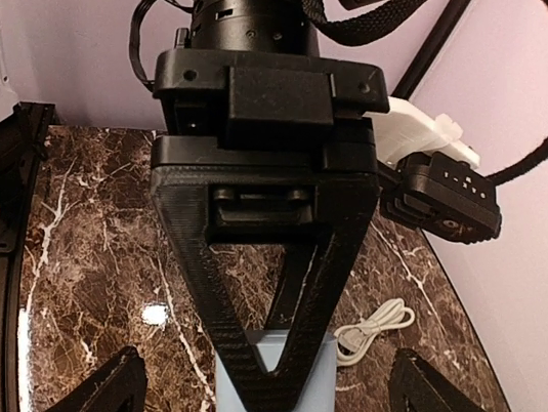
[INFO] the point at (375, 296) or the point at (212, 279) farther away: point at (375, 296)
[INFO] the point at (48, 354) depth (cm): 30.5
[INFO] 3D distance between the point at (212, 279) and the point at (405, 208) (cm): 8.5
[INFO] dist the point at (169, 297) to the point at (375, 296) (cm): 31.7
